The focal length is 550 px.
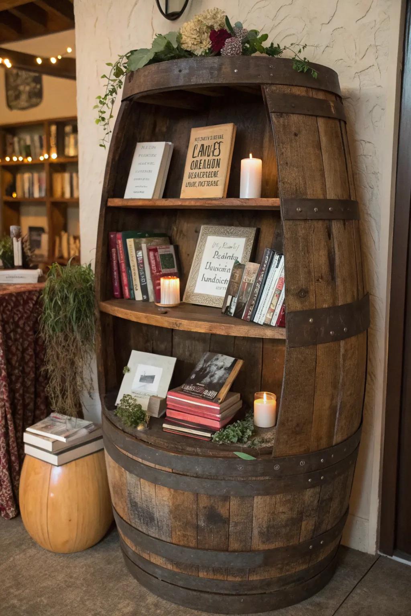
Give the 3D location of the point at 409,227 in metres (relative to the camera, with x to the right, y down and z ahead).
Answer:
(0.72, -0.28, 1.93)

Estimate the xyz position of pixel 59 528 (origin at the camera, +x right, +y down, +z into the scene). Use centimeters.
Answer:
(-56, 85, 212)

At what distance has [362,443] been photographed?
6.91 feet

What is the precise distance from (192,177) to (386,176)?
2.23 ft

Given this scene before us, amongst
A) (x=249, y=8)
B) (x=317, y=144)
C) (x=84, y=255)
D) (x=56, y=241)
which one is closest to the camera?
(x=317, y=144)

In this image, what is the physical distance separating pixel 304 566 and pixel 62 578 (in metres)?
0.89

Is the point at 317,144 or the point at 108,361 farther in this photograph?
the point at 108,361

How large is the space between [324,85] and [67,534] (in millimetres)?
1860

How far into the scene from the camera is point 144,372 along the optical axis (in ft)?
6.98

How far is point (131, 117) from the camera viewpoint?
82.1 inches

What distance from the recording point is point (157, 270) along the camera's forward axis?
2.12 meters

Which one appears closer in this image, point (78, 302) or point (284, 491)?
point (284, 491)

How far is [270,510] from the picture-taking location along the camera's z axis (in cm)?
172

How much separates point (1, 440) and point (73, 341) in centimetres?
54

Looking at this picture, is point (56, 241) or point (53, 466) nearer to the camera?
point (53, 466)

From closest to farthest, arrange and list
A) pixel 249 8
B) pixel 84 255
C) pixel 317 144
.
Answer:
1. pixel 317 144
2. pixel 249 8
3. pixel 84 255

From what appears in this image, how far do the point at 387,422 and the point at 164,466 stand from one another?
2.88 feet

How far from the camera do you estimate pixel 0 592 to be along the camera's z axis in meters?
1.92

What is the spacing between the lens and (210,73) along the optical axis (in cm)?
167

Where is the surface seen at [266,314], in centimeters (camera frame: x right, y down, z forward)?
(19, 2, 176)

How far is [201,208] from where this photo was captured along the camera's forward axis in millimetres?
2016

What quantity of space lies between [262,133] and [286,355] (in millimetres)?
851

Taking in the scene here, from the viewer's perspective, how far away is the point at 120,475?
194cm
